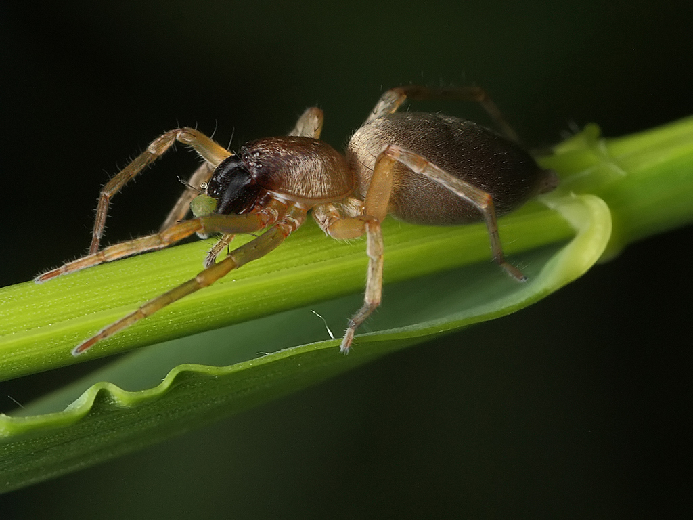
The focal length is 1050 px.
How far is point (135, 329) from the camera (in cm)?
2.0
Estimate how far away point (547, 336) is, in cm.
2.8
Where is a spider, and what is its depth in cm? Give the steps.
Pixel: (330, 189)
Edge pixels: (35, 281), (526, 152)
Size in pixels = sqrt((526 - 35)**2 + (281 - 152)**2) = 508 px
True size ~ 1.1 cm
Distance from the camera = focal length * true size / size in pixels = 1050 * 1.1 / 508 = 2.3 cm
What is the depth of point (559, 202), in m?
0.023
